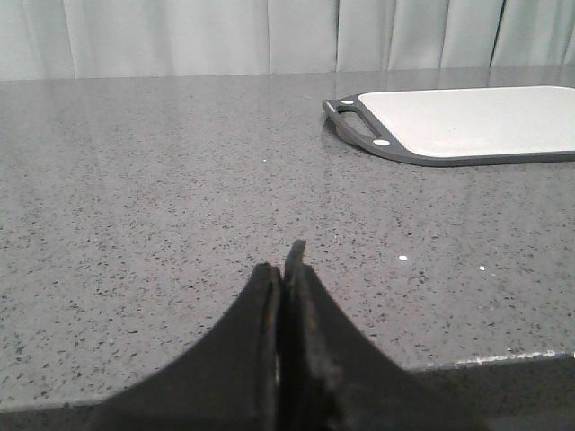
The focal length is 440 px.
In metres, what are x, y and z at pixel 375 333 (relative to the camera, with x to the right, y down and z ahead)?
(0.041, 0.065, 0.208)

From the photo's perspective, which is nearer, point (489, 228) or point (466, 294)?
point (466, 294)

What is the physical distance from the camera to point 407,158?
388mm

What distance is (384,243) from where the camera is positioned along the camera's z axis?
0.903ft

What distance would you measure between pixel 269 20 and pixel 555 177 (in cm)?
50.5

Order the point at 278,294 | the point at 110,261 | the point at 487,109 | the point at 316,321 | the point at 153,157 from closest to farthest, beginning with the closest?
the point at 316,321
the point at 278,294
the point at 110,261
the point at 153,157
the point at 487,109

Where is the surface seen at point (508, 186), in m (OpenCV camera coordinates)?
(0.173, -0.007, 0.348)

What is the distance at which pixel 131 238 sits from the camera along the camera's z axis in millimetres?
284

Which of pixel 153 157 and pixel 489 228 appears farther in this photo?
pixel 153 157

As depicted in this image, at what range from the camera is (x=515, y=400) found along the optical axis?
199 mm

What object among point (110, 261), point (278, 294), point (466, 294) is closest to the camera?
point (278, 294)

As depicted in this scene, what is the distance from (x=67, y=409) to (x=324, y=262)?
14.4 cm

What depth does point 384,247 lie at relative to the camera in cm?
27.2

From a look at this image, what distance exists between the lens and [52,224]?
0.301 meters

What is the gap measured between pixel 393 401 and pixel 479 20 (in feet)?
2.702

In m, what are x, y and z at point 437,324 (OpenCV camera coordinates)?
(0.071, 0.062, 0.213)

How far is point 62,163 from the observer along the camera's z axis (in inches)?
15.60

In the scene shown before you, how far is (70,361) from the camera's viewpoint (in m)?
0.195

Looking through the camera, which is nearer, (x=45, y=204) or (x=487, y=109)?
(x=45, y=204)

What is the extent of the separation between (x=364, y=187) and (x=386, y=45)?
48.7 centimetres

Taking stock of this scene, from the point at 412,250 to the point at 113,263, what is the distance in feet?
0.586

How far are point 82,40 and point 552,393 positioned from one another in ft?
2.439

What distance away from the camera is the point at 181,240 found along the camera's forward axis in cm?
28.2
